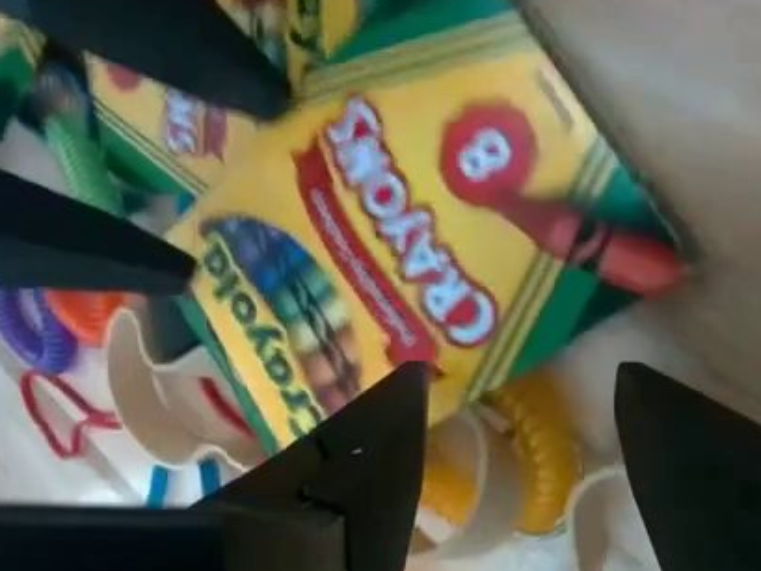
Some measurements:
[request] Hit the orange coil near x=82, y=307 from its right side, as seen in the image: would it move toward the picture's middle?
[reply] no
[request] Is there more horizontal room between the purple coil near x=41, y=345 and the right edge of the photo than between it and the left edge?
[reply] yes
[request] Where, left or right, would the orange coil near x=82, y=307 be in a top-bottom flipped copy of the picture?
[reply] left
